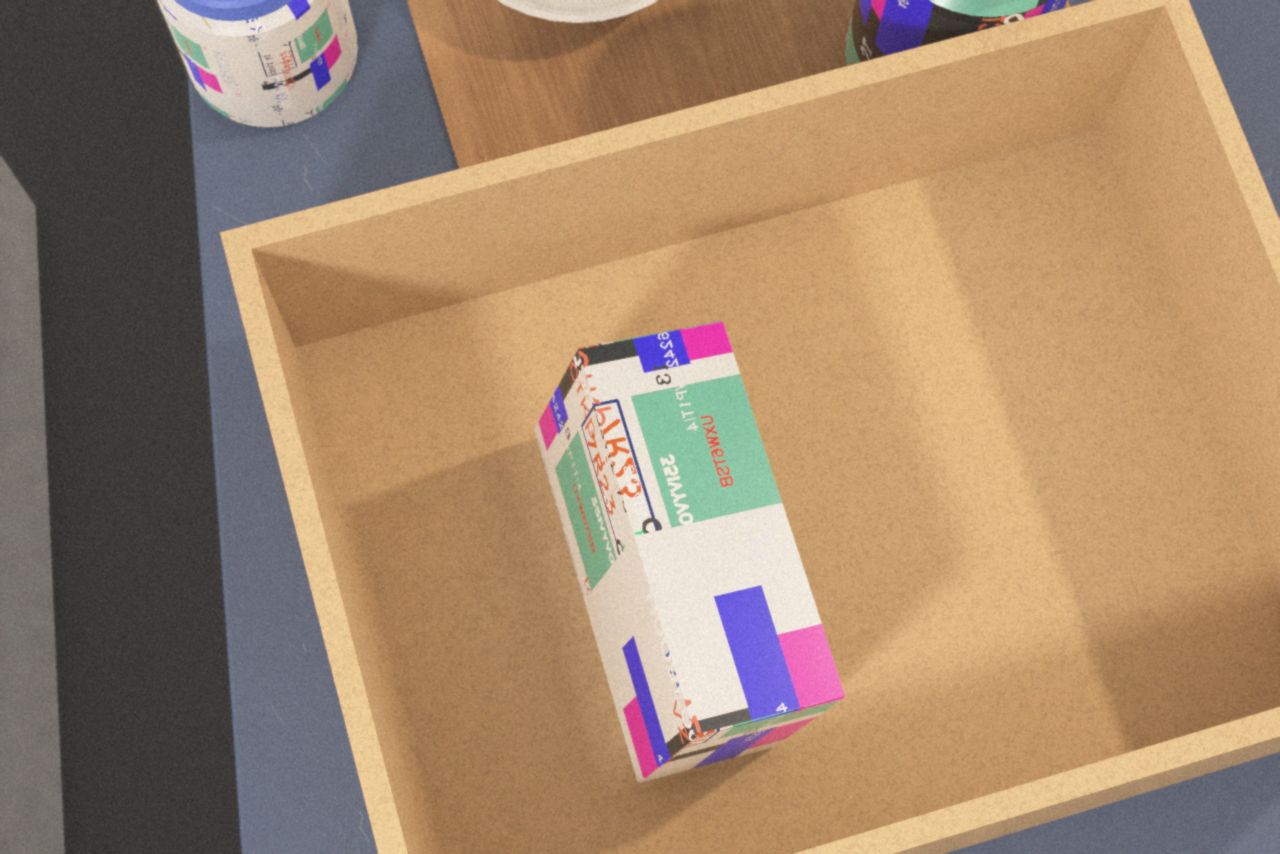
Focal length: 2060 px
| the spot at pixel (x=317, y=644) to the box @ (x=684, y=551) straight line | 185 millimeters |
| the spot at pixel (x=1014, y=245) to the spot at pixel (x=1266, y=757) straight line | 249 millimeters |
| the spot at pixel (x=1158, y=326) to the spot at pixel (x=117, y=591) straight line | 925 millimeters |
| the spot at pixel (x=916, y=109) to the spot at pixel (x=1100, y=125) straight line | 125 millimeters |
| distance camera to the spot at pixel (x=916, y=109) | 865 millimeters |
| camera range to the box @ (x=684, y=551) | 788 millimeters |
